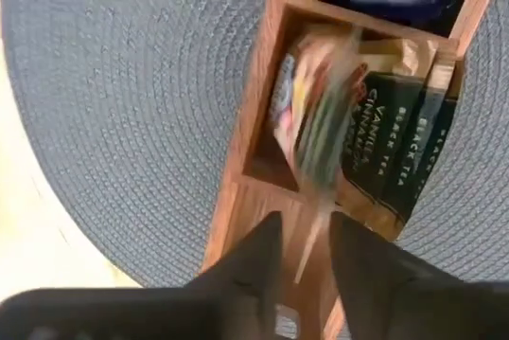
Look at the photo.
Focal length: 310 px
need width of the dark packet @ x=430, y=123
That'd be about 1.2 centimetres.
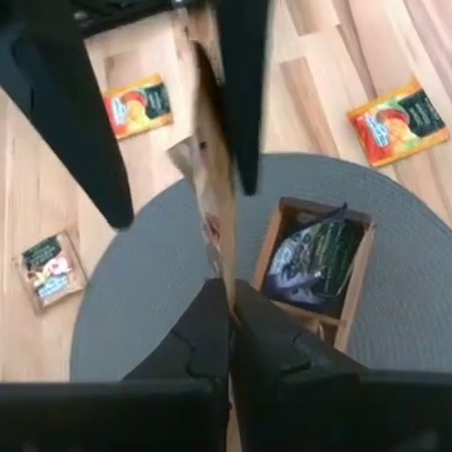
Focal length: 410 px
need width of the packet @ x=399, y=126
That'd be about 7.5 centimetres.
